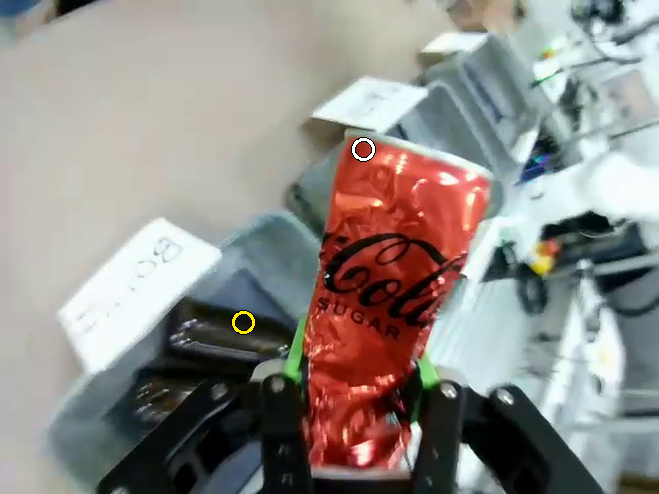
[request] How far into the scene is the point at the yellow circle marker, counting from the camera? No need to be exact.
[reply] 344 millimeters
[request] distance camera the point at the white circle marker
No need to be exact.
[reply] 114 millimeters
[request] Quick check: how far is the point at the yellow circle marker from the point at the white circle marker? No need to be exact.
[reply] 266 millimeters
